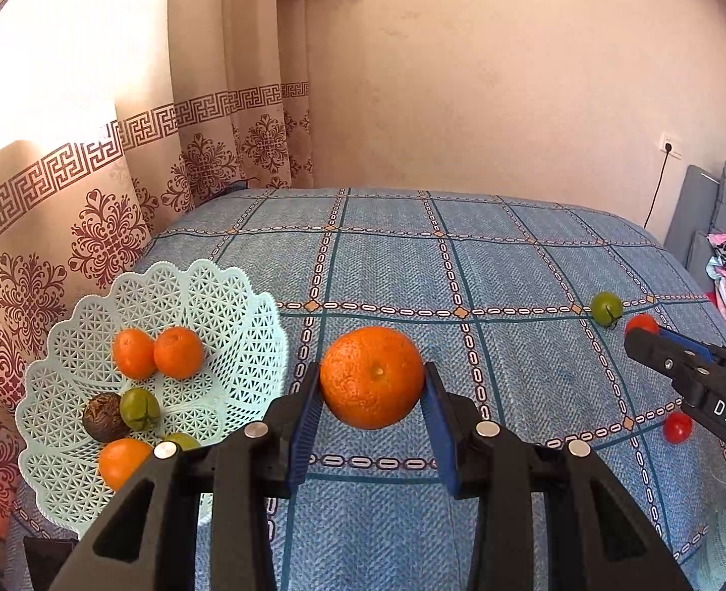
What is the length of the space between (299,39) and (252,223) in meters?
0.801

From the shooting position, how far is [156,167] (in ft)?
1.169

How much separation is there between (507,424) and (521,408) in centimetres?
1.7

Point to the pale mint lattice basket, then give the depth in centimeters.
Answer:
(197, 286), 22.1 centimeters

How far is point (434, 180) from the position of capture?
1038 millimetres

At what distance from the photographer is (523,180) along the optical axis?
3.223 ft

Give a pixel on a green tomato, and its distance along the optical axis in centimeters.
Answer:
[140, 408], 14.8 centimeters

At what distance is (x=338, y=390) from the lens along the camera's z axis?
100 millimetres

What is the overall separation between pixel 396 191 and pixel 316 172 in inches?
27.09

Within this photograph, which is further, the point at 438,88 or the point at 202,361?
the point at 438,88

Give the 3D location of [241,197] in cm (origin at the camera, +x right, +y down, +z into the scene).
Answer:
(-19.7, -15.8, 45.7)

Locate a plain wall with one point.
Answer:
(474, 89)

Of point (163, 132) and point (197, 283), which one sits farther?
point (163, 132)

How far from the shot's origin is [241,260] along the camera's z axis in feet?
0.997

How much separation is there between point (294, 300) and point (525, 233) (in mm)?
307

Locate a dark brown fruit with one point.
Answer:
(102, 417)

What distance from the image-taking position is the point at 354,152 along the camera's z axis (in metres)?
1.007

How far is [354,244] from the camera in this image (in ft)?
1.065

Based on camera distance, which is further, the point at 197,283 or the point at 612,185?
the point at 612,185

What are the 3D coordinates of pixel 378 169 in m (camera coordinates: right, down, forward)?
(0.052, -0.446, 1.037)

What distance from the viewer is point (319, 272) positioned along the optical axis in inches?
11.39
